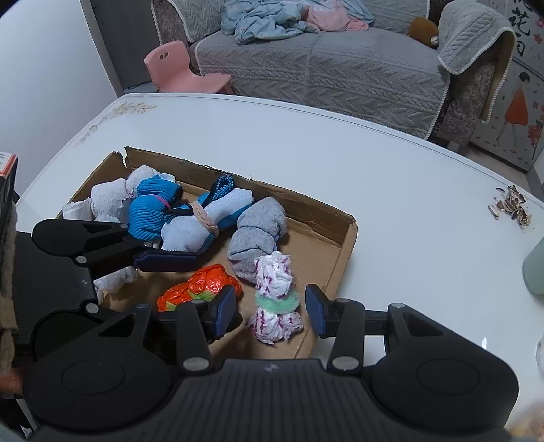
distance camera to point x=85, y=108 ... 102.4 cm
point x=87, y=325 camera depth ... 9.4 cm
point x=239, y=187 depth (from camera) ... 24.4 cm
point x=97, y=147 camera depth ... 40.0 cm
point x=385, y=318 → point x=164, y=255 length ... 16.0 cm
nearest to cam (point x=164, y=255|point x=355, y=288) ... Point x=164, y=255
